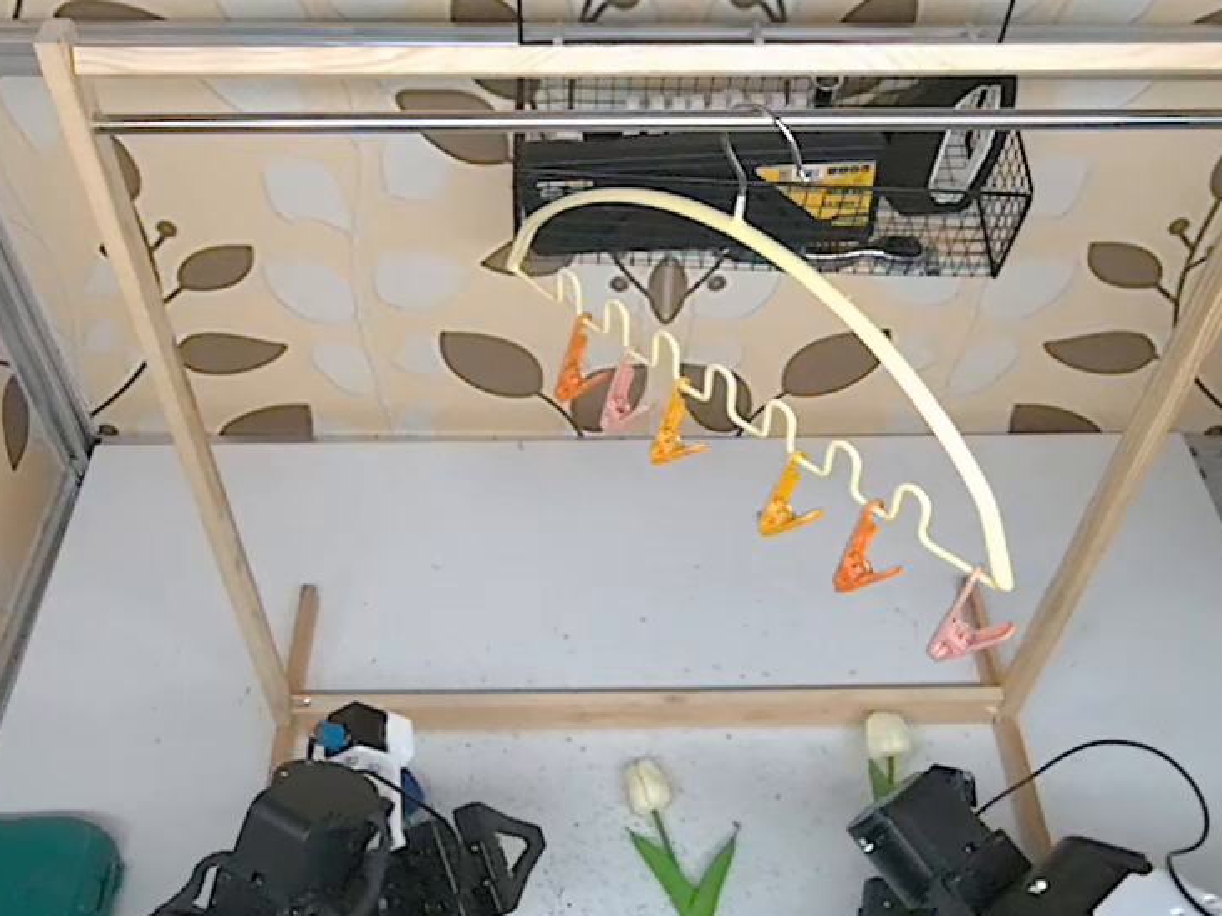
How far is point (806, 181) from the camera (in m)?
0.83
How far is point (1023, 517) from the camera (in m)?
0.83
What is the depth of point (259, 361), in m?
1.19
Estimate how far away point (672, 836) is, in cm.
95.7
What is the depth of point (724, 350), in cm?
117.6
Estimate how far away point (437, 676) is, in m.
1.06
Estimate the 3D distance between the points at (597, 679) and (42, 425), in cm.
61.7
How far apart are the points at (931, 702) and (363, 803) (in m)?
0.55
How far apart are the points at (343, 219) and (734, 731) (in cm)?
55.2
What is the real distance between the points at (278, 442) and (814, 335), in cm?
54.9
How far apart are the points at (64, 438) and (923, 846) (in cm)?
94.0
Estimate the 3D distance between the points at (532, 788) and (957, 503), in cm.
48.6
